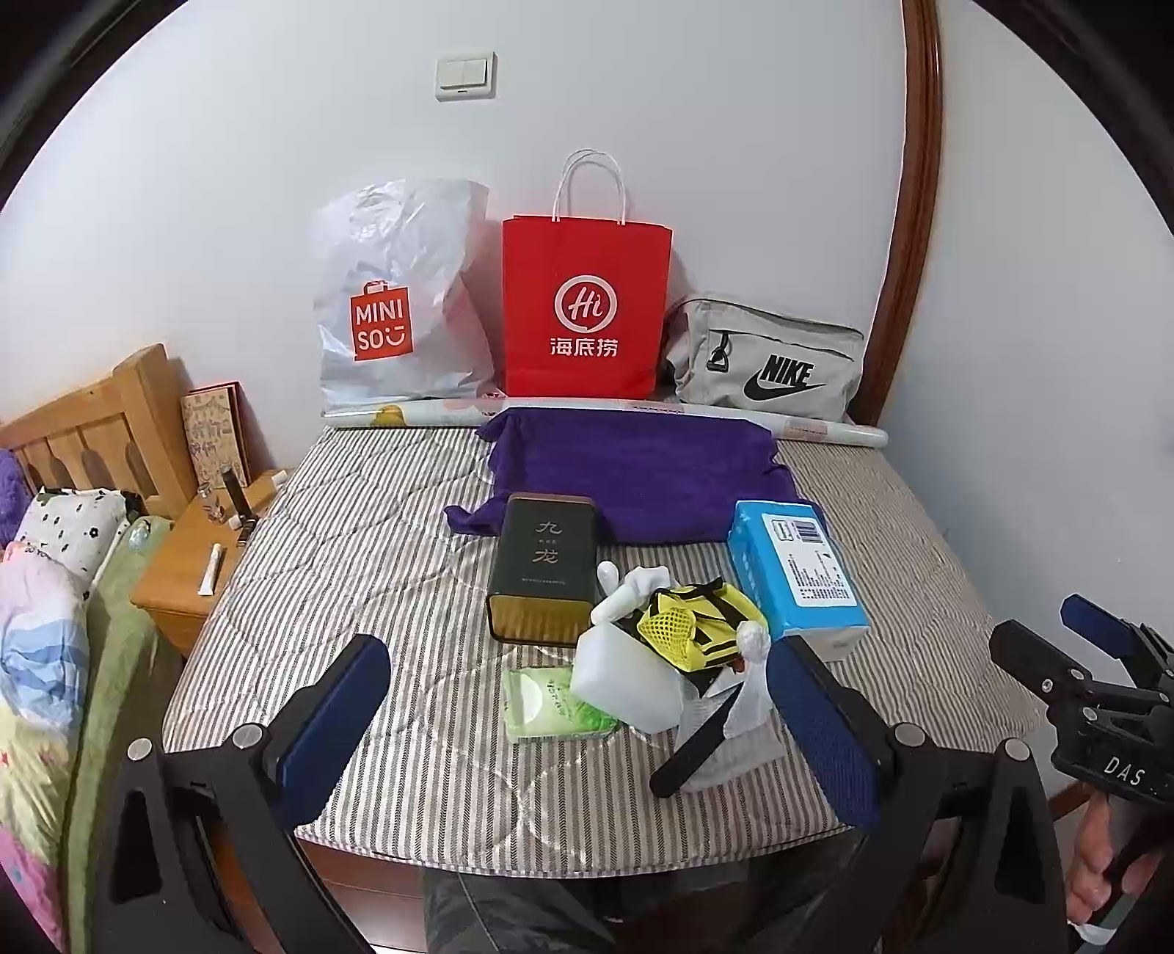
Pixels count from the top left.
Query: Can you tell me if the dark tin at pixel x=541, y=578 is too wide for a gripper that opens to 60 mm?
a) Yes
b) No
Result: a
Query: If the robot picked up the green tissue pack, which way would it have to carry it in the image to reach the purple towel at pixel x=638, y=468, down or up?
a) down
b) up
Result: b
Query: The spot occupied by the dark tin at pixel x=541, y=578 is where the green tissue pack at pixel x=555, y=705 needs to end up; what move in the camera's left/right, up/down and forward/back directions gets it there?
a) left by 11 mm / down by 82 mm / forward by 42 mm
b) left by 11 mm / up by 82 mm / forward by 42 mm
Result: b
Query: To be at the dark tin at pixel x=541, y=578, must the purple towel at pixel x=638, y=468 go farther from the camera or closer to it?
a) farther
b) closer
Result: b
